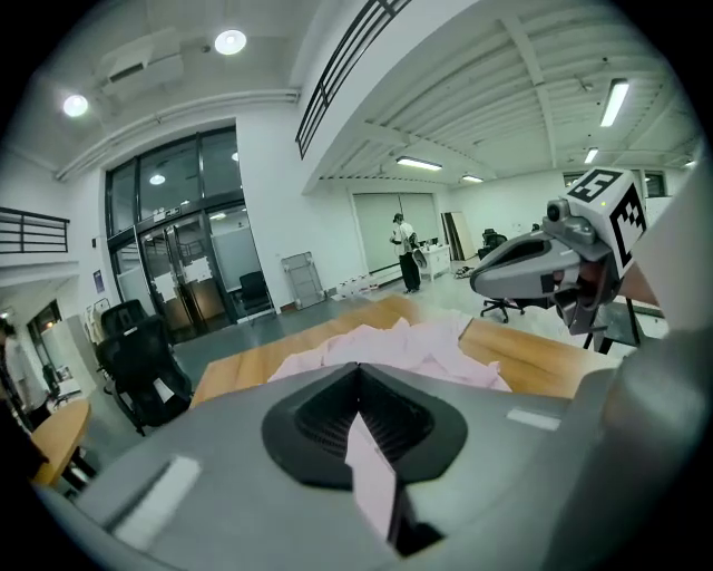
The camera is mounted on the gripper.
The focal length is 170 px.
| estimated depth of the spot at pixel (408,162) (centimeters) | 239 |
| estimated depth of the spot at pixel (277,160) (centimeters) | 290 |
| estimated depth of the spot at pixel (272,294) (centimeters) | 325 |
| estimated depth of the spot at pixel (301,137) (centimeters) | 279 |
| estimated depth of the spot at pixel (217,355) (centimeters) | 211 |
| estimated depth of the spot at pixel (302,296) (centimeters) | 341 |
